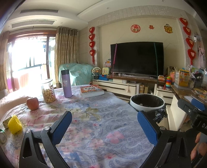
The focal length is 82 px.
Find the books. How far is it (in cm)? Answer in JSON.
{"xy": [91, 90], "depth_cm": 53.8}
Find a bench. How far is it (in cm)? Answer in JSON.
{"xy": [103, 124], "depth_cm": 26.4}
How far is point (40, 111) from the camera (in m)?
0.312
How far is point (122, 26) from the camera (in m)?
1.503
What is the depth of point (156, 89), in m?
1.255
